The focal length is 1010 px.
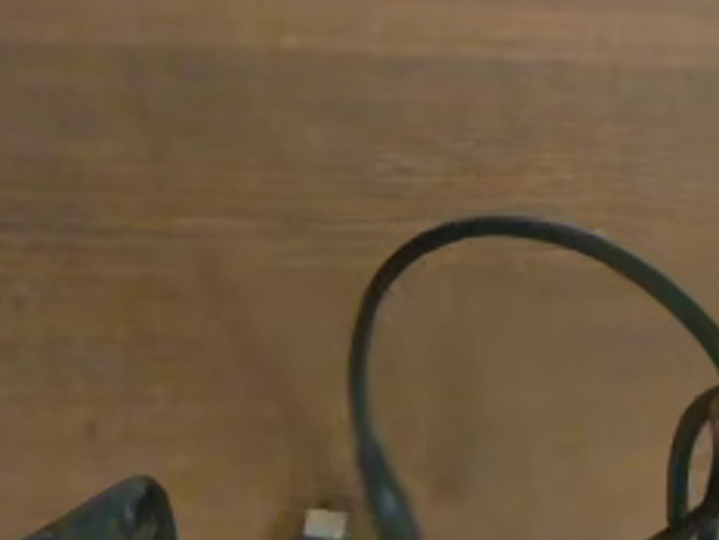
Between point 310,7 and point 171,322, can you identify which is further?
point 310,7

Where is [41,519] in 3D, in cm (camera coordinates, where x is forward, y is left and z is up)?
(37.5, 10.4, -8.3)

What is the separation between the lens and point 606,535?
15.18 inches

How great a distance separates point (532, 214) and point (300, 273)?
102 mm

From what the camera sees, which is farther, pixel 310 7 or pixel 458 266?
pixel 310 7

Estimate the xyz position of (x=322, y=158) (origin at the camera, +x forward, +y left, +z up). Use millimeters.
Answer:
(437, 14, 48)

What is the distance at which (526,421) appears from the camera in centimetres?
40.1

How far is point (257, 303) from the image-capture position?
0.410 meters

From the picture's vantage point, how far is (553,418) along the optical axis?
15.82 inches

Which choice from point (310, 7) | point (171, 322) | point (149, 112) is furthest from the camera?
point (310, 7)

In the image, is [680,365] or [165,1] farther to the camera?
[165,1]

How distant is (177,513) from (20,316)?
0.307ft

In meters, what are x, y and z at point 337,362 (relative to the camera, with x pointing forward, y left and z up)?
(0.404, 0.007, -0.035)

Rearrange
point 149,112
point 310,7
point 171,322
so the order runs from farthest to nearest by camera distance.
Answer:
point 310,7 > point 149,112 > point 171,322

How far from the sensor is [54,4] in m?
0.454

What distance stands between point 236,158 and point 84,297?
8.0cm

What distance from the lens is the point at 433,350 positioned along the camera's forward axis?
409mm

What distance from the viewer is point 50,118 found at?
43.3 cm

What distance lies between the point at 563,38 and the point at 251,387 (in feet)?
0.726

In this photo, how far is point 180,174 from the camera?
1.407 feet

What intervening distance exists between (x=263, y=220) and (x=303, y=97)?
62mm

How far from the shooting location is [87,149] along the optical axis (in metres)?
0.429

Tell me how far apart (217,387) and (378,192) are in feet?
0.338
